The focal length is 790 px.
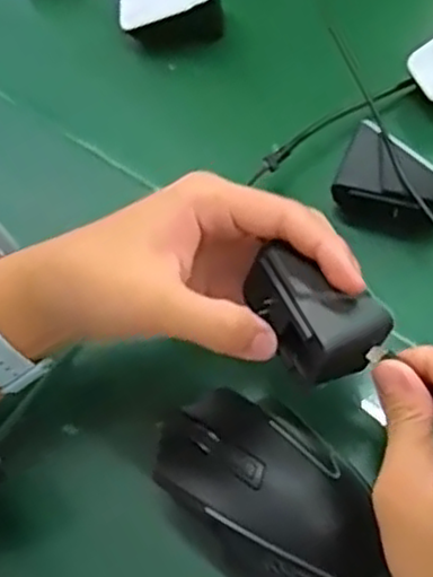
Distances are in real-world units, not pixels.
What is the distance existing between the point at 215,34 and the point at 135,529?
338mm

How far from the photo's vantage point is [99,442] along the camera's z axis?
1.396 ft

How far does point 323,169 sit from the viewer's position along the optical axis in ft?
1.641

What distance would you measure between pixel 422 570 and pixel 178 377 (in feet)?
0.589

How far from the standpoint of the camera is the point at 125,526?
0.413 metres

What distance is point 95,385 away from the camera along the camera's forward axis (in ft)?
1.430

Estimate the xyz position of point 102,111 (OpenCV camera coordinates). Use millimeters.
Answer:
(-87, -135, 632)

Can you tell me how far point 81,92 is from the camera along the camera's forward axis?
62.8 centimetres

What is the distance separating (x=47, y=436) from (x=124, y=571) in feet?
0.270

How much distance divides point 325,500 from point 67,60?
0.411 meters

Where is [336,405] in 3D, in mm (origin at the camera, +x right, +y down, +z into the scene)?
(68, 67, 441)

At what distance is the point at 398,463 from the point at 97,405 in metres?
0.181

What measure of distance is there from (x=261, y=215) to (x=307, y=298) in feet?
0.139

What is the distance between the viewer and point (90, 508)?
0.418m

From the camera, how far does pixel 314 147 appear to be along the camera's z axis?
0.501 m

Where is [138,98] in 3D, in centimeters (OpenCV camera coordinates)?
(-5.9, -14.4, 62.8)

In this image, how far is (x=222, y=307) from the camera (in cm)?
33.7

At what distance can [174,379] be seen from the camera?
1.411ft
